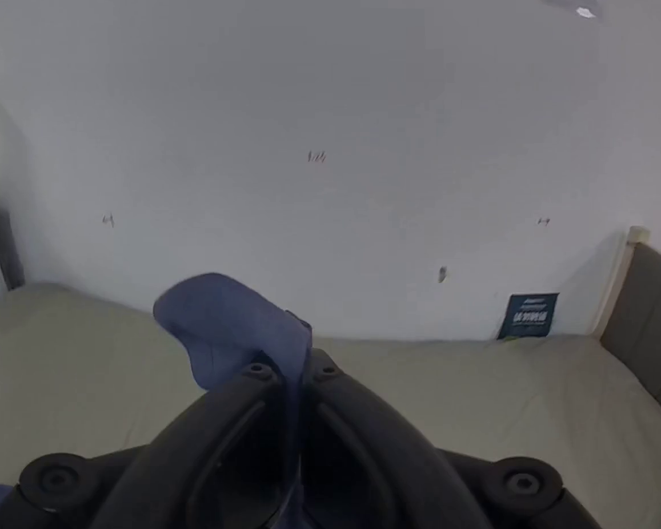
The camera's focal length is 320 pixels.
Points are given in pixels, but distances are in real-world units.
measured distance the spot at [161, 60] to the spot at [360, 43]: 49.9 centimeters
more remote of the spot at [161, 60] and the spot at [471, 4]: the spot at [161, 60]
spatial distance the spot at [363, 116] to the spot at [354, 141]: 6.0 centimeters
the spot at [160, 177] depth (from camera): 75.9 centimeters
